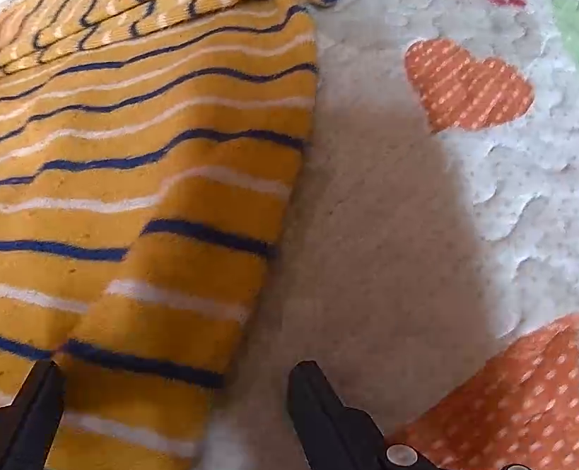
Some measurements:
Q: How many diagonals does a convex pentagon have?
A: A convex pentagon has five diagonals.
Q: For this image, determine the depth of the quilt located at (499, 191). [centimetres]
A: 14.8
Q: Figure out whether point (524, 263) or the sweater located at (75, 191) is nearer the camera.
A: point (524, 263)
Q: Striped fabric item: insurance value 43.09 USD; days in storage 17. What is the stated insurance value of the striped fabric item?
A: 43.09 USD.
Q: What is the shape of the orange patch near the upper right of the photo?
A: A heart shape.
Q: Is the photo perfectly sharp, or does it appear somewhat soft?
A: The photo appears somewhat soft, with limited fine detail.
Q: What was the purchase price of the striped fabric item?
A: The purchase price cannot be determined from the photo.
